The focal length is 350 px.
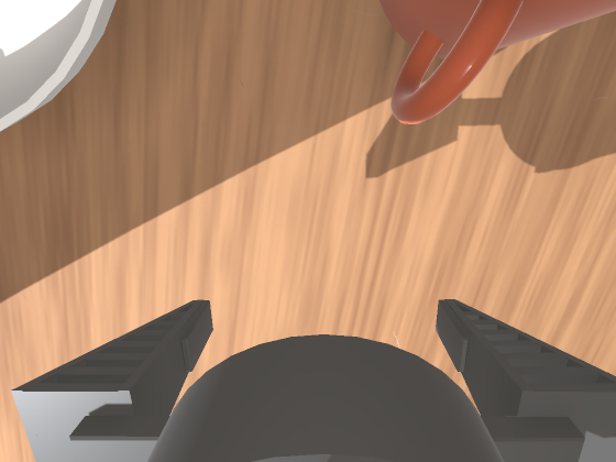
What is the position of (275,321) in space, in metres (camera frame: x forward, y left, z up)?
(0.215, 0.019, -0.055)

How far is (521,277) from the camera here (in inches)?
8.07

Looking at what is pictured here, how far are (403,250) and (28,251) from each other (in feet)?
0.691

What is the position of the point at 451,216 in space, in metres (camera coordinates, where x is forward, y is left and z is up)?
(0.193, -0.080, 0.008)

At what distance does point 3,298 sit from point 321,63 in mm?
224

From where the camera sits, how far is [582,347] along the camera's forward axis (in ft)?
0.723

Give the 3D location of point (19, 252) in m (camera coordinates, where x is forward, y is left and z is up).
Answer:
(0.201, 0.161, -0.012)

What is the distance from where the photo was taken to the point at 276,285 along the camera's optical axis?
0.207m

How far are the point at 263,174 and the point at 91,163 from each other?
0.088 metres

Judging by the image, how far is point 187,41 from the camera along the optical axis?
16.6cm

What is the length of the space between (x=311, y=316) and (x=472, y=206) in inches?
4.41

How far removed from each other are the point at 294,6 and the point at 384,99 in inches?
2.35

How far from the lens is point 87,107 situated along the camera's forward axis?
176mm

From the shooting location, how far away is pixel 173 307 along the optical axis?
212 millimetres

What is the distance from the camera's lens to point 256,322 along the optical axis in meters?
0.215

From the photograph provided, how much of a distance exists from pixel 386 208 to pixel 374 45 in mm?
81

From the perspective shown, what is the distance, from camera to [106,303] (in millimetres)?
211

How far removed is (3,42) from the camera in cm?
16.2
